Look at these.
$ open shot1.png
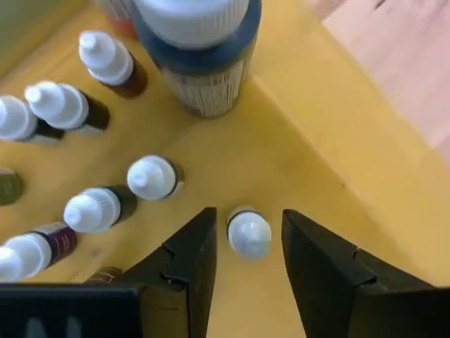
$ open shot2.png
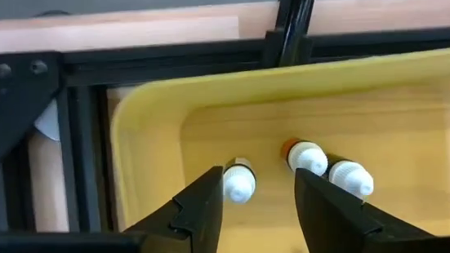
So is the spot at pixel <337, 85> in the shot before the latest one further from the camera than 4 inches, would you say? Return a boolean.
True

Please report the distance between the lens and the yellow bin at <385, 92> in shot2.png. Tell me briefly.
6.2 inches, roughly.

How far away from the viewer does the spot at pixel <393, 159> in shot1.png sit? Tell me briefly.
Close to 6.1 inches.

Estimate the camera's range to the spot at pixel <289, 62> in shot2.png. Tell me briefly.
Estimated at 5.3 inches.

